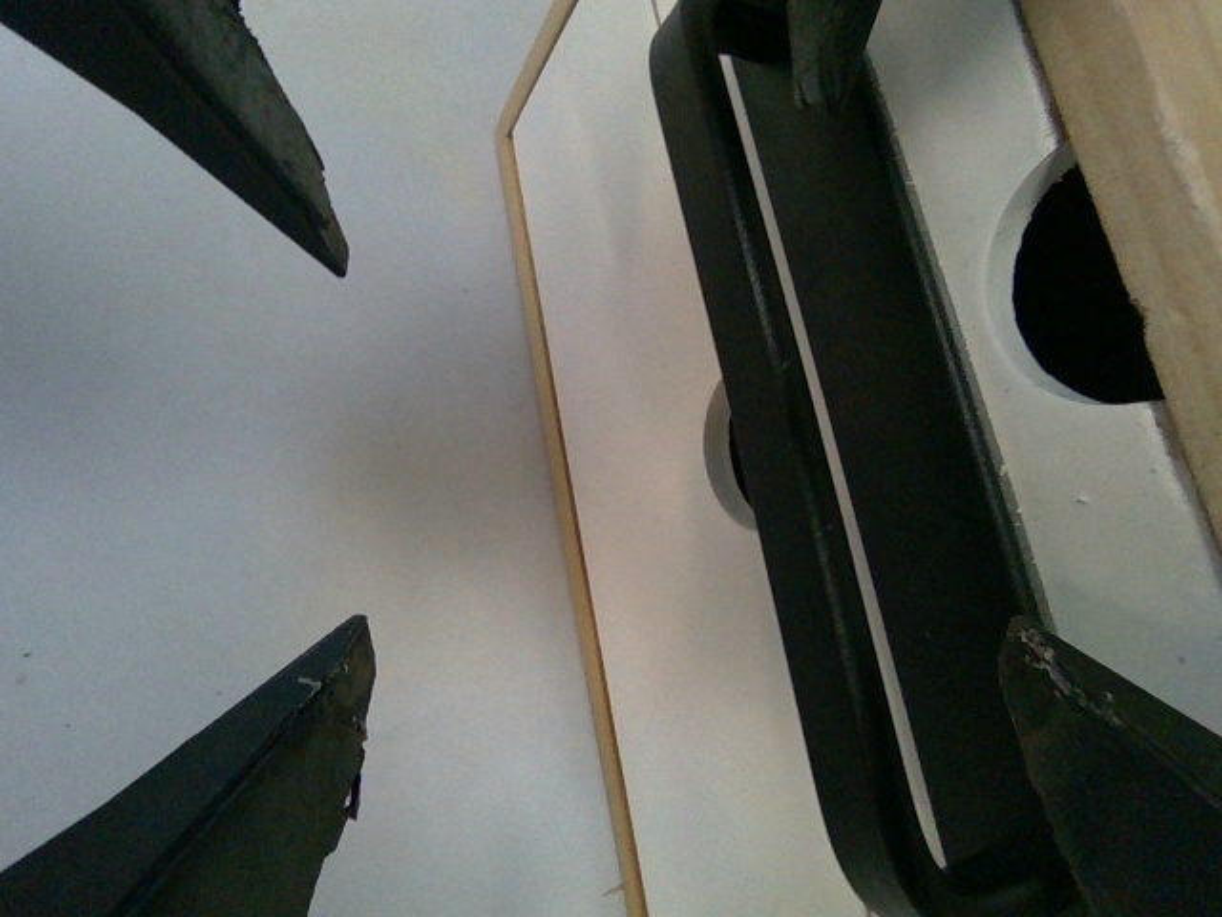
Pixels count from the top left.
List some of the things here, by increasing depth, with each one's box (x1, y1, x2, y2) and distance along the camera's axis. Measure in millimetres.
wooden plank: [1022, 0, 1222, 539], 100 mm
white board with holes: [871, 0, 1222, 732], 105 mm
black plastic handle: [651, 0, 1077, 917], 118 mm
white board with holes: [514, 0, 863, 917], 193 mm

